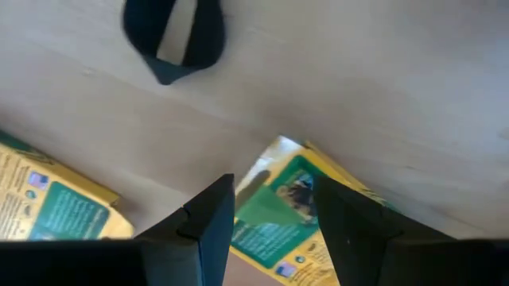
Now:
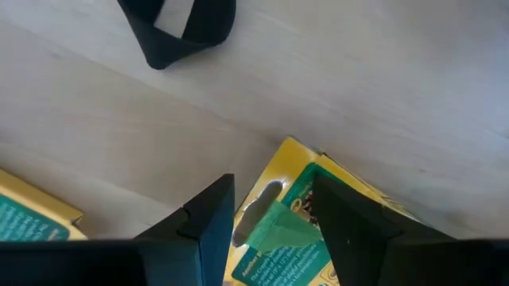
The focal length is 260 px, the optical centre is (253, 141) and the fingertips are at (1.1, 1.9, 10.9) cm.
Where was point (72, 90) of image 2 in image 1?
[101, 101]
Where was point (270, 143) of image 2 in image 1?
[263, 139]
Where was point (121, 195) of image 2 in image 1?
[145, 183]
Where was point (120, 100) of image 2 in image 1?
[139, 109]
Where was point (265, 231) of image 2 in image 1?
[252, 209]
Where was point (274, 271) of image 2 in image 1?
[259, 240]
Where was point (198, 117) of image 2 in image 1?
[202, 120]
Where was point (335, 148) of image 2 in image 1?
[322, 144]
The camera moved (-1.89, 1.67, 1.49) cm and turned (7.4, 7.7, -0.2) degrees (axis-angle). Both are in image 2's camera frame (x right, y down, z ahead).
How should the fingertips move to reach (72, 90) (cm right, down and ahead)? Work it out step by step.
Match in image 1: (101, 101)
Lens distortion: small
With the camera's turn undone = (101, 101) rotated by (-7.4, -7.7, 0.2) degrees = (52, 132)
Parallax in y = 132 − 90 = 42 px
Pixels from centre = 132 − 141 = -9 px
Depth = (focal length × move down − pixels from centre × move ahead) ÷ parallax = (260 × 1.67 − (-9) × 1.49) ÷ 42 = (434.2 − (-13.41)) ÷ 42 = 447.61 ÷ 42 = 10.7 cm
Right of the camera = (x − centre x) × depth ÷ focal length = (72 − 253) × 10.7 ÷ 260 = -7.4 cm
Down from the camera = (y − centre y) × depth ÷ focal length = (90 − 141) × 10.7 ÷ 260 = -2.1 cm
Offset = (right, down, depth) − fingertips = (-7.4, -2.1, 10.7) − (1.1, 1.9, 10.9) = (-8.5, -4.0, -0.2) cm
Would the fingertips close on that exact spot? no
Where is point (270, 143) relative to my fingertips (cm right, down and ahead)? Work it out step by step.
Match in image 1: (263, 139)
Lens distortion: small
With the camera's turn undone = (263, 139) rotated by (-7.4, -7.7, 0.2) degrees = (228, 173)
Parallax in x = 228 − 270 = -42 px
Pixels from centre = 228 − 253 = -25 px
Depth = (focal length × move right − pixels from centre × move ahead) ÷ parallax = (260 × (-1.89) − (-25) × 1.49) ÷ (-42) = (-491.4 − (-37.25)) ÷ (-42) = -454.15 ÷ (-42) = 10.8 cm
Right of the camera = (x − centre x) × depth ÷ focal length = (270 − 253) × 10.8 ÷ 260 = 0.7 cm
Down from the camera = (y − centre y) × depth ÷ focal length = (143 − 141) × 10.8 ÷ 260 = 0.1 cm
Offset = (right, down, depth) − fingertips = (0.7, 0.1, 10.8) − (1.1, 1.9, 10.9) = (-0.4, -1.8, -0.1) cm
Would the fingertips close on that exact spot? maybe
